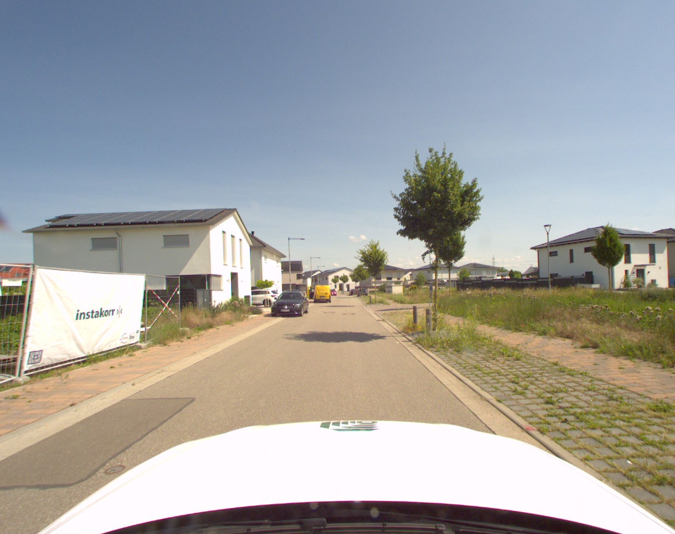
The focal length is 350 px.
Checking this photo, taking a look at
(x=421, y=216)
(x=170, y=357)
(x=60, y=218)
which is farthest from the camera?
(x=60, y=218)

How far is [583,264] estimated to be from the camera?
43.2m

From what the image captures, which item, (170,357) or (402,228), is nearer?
(170,357)

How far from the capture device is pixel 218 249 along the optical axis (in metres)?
23.2

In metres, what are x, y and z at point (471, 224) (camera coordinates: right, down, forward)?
(4.13, -1.28, 10.83)

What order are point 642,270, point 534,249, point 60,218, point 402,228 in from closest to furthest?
point 402,228
point 60,218
point 642,270
point 534,249

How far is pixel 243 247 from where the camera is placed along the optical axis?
95.2ft

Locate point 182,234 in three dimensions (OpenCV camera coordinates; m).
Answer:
(-9.44, -1.94, 21.67)

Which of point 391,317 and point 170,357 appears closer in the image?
point 170,357

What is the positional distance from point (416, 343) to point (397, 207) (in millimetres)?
4398

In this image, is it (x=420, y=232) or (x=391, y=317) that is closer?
(x=420, y=232)

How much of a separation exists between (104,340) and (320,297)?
3179 cm

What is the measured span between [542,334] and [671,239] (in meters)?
53.7

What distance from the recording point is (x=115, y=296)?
8.12m

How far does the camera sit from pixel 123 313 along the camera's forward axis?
336 inches

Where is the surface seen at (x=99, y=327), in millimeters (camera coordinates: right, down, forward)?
(-5148, 1308, 7623)

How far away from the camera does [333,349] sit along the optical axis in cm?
889

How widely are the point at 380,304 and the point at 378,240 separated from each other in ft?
19.0

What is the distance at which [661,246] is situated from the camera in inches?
1631

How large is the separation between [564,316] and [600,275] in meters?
39.7

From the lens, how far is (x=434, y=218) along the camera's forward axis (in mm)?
10530

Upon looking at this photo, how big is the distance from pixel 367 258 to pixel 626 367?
2630 cm

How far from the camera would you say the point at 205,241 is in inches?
861
